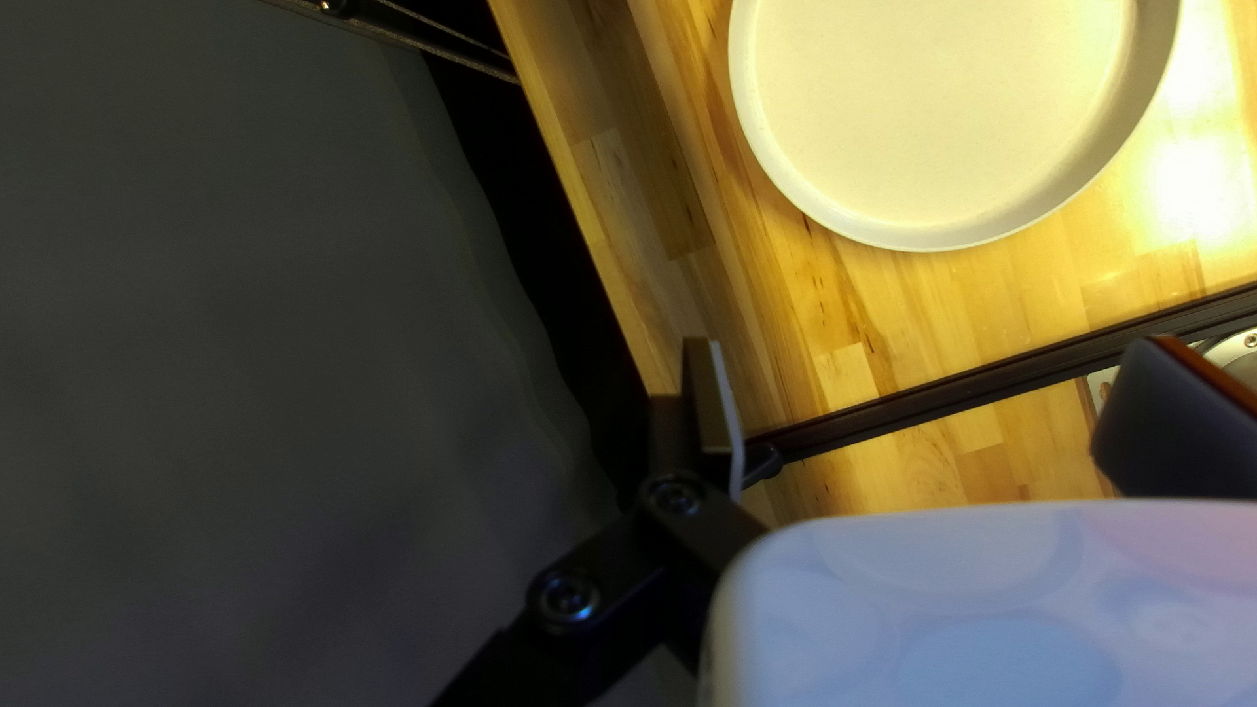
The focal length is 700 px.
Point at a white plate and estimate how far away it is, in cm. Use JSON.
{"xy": [916, 118], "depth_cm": 43.3}
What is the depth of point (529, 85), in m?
0.462
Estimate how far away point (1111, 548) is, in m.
0.074
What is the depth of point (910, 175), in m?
0.442
